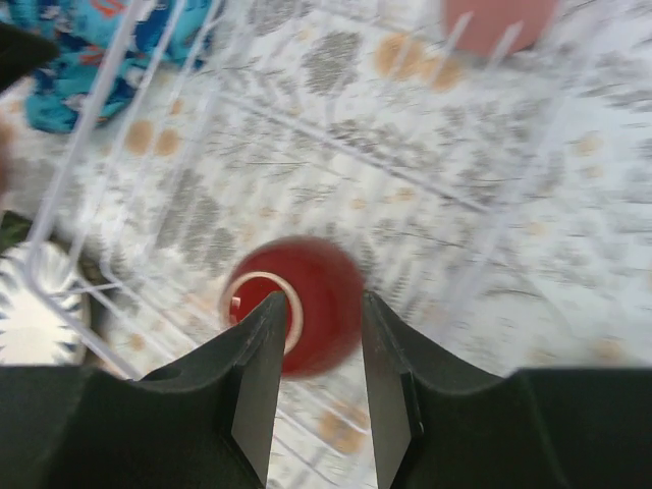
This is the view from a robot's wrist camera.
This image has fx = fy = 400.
Input: Judging by the image, which way, down or up, should the dark red bowl seen at 320,280 go to reach the blue cloth seen at 83,25?
(A) down
(B) up
Output: B
Input: To widen the gripper's gap from the blue cloth seen at 83,25, is a move to the left or to the right needed?
(A) right
(B) left
Output: A
Input: For the pink cup to end up at the dark red bowl seen at 320,280, does it shift right or left?
(A) right
(B) left
Output: B
Input: The dark red bowl seen at 320,280 stays put; to reach it, must the blue cloth seen at 83,25 move farther from the camera or closer to it?
(A) farther
(B) closer
Output: B
Input: In this photo, which way must the dark red bowl seen at 320,280 travel vertically to reach the pink cup: up or down?
(A) down
(B) up
Output: B
Input: Would advancing the gripper 40 cm along its pointing direction carry the fingertips beyond the point level with the pink cup?
(A) Yes
(B) No
Output: A
